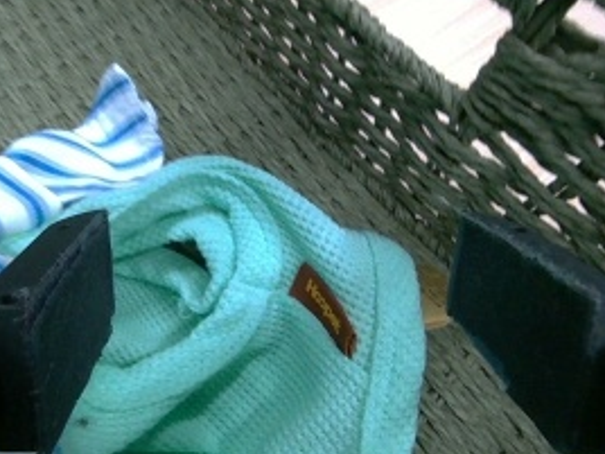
The depth at the point at column 549, row 319 is 0.080 m.
Between the point at column 145, row 208 and the point at column 265, row 450, the distance is 0.078 m.
Comparing how far the point at column 145, row 208 and the point at column 570, row 403 are from the camera, the nearer is the point at column 570, row 403.
Between the point at column 459, row 181 and the point at column 265, row 450, the one closer to the camera is the point at column 265, row 450.
The distance from the point at column 570, row 403 to the point at column 400, row 258 is 0.079 m.
From the viewpoint of this photo, the point at column 506, row 452 is 0.169 m away.
From the point at column 506, row 452 to the point at column 549, row 319 it is 0.110 m.
In this image, the depth of the point at column 400, row 258 is roughly 0.154 m.
